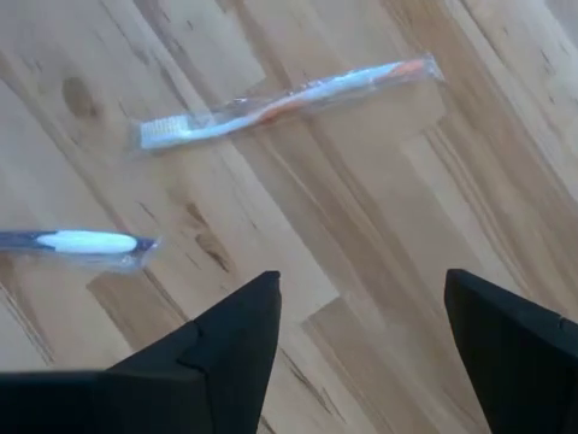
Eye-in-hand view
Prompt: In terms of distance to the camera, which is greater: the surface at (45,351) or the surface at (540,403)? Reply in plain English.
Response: The surface at (45,351) is the more distant one.

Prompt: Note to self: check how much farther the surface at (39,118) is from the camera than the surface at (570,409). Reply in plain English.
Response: Estimated 21.6 centimeters.

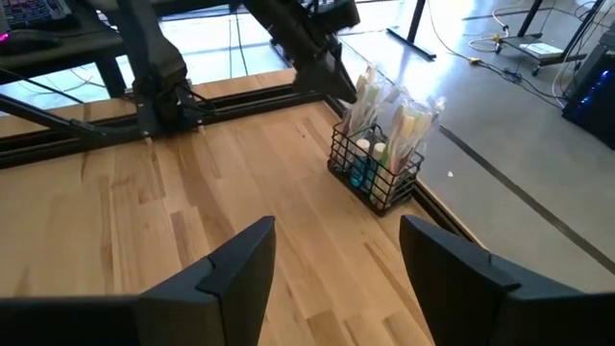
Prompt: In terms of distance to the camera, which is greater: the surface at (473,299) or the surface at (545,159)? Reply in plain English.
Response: The surface at (545,159) is the more distant one.

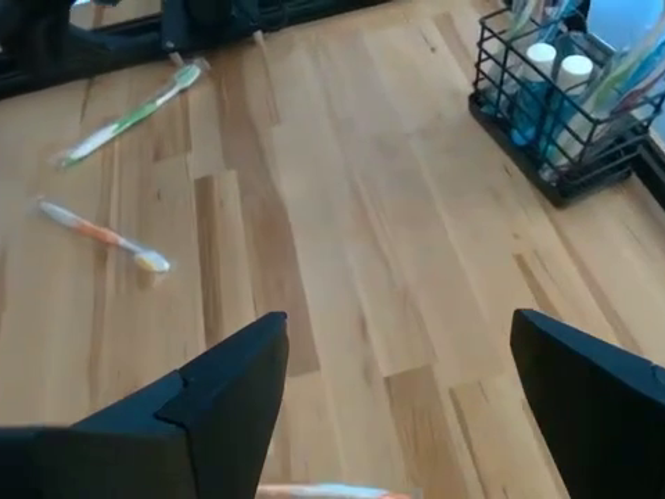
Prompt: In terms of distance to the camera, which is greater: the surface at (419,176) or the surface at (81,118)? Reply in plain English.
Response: The surface at (81,118) is the more distant one.

